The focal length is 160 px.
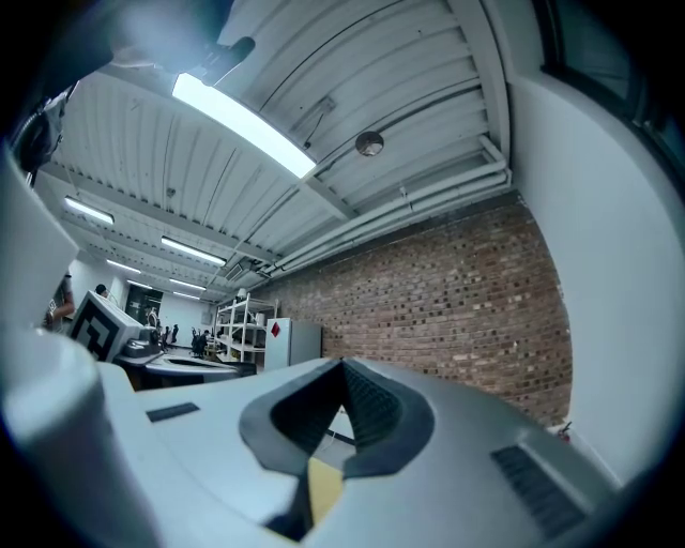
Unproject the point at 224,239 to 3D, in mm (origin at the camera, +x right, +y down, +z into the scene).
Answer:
(-2143, -662, 2514)

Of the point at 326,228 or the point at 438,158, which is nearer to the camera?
the point at 438,158

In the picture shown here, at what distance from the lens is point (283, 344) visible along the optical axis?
5.964ft

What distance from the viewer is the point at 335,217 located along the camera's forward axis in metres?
2.372

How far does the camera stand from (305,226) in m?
2.550

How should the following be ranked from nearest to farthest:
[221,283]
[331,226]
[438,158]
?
[438,158] → [331,226] → [221,283]

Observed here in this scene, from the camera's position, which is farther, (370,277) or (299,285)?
(299,285)

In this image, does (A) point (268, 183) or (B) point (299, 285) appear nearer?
(A) point (268, 183)

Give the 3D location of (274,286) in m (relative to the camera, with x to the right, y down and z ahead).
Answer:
(-1.623, 0.254, 3.683)

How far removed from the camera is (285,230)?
104.04 inches

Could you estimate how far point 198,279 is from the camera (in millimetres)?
4136

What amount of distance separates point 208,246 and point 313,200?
2567 millimetres

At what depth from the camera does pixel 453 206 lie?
1.573 meters

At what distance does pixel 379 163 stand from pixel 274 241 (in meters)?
2.270

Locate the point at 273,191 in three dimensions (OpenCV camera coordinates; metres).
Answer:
(-0.874, -1.072, 1.820)

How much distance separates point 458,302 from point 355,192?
173.4 centimetres

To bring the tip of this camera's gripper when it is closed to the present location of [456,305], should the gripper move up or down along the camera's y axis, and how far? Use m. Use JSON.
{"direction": "down", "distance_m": 0.238}

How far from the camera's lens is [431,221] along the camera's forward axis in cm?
175.6

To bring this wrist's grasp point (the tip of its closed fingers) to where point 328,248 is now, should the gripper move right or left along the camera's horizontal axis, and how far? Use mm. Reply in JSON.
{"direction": "left", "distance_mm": 211}

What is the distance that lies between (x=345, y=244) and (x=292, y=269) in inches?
51.26

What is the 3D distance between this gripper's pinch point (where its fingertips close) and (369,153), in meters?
1.344

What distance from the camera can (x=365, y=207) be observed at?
86.02 inches

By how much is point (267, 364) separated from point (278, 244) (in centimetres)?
214.0

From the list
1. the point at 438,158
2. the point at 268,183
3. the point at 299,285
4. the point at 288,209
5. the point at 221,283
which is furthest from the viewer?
the point at 221,283

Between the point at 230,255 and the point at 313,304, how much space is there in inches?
90.91

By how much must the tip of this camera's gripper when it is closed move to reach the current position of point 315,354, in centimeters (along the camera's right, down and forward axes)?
(-37.2, 104.4, 198.7)

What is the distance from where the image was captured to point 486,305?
47.02 inches
